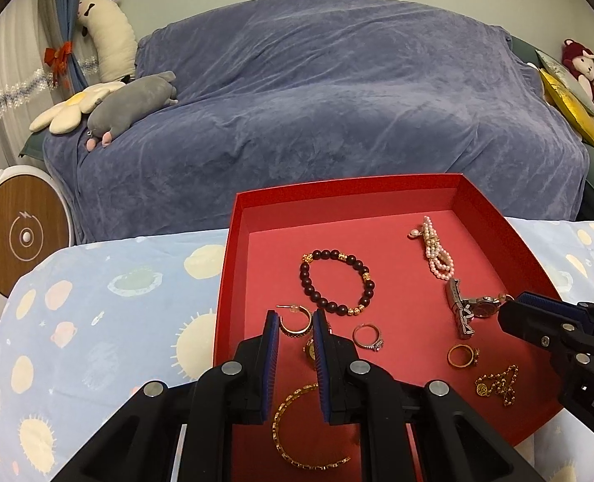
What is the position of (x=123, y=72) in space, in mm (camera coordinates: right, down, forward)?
(-1004, -1004, 1000)

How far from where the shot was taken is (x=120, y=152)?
67.6 cm

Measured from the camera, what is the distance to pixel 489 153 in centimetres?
58.3

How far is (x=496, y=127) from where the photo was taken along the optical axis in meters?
0.560

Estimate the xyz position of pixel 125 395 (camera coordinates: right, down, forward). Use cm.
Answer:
(-13.6, 11.9, 14.1)

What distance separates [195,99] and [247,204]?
912 mm

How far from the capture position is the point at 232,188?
0.714 m

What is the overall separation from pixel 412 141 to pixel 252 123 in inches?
16.99

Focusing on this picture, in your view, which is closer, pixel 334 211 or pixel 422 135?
pixel 334 211

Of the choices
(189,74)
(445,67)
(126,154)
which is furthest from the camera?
(189,74)

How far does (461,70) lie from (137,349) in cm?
132.7

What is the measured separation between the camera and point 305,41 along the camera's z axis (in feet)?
2.617

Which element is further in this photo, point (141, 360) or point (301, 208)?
point (301, 208)

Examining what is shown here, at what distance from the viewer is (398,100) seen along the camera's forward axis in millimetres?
628

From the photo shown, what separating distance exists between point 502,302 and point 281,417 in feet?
0.606

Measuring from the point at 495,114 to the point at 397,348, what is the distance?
89.9 cm

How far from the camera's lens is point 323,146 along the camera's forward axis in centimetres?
63.8

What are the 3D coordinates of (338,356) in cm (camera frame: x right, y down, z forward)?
(1.5, 4.1, 8.4)

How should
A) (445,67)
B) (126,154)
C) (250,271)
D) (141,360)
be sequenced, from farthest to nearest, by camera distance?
(445,67)
(126,154)
(250,271)
(141,360)

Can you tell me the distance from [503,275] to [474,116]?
69.2 cm

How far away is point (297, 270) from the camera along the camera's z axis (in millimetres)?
222

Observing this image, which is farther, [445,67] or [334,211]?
[445,67]

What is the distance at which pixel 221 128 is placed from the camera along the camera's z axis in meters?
0.649
